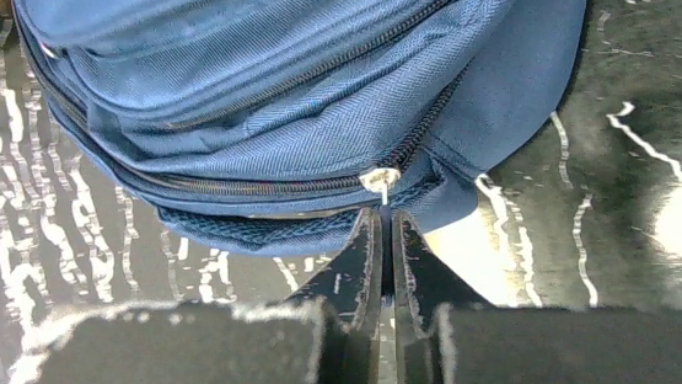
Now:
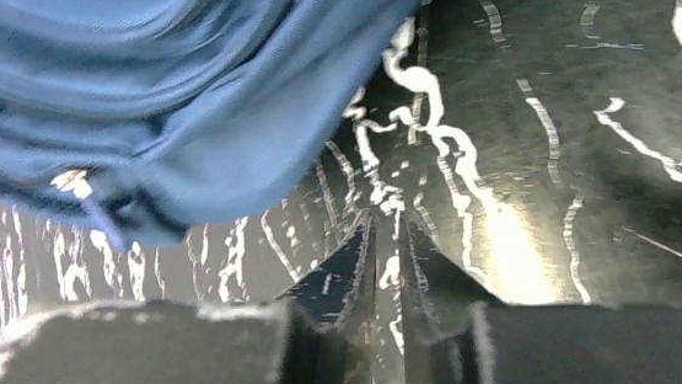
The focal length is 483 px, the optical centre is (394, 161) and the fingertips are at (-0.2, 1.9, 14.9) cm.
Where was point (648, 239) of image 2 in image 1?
[655, 238]
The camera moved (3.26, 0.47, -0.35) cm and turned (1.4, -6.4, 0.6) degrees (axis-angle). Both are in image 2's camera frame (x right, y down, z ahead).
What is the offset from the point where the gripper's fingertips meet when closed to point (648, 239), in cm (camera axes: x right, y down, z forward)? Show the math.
In image 1: (655, 238)
Lens distortion: small
Without the rotation = (655, 238) rotated by (-1.4, 6.4, -0.6) degrees = (732, 253)
Disparity in x = 732 - 648 = 84 px
Pixels from centre = 732 - 394 = 338 px
Depth = (focal length · move right - pixels from centre · move ahead) / disparity = (483 · 3.26 - 338 · (-0.35)) / 84 = (1574.58 - (-118.3)) / 84 = 1692.88 / 84 = 20.2 cm
Right of the camera = (x - centre x) · depth / focal length = (648 - 394) · 20.2 / 483 = 10.6 cm
Down from the camera = (y - centre y) · depth / focal length = (239 - 161) · 20.2 / 483 = 3.3 cm
From the fingertips = (right, down, depth) - fingertips = (10.6, 3.3, 20.2) - (-0.2, 1.9, 14.9) = (10.8, 1.4, 5.3) cm
If I closed now, would that point be between the fingertips? no
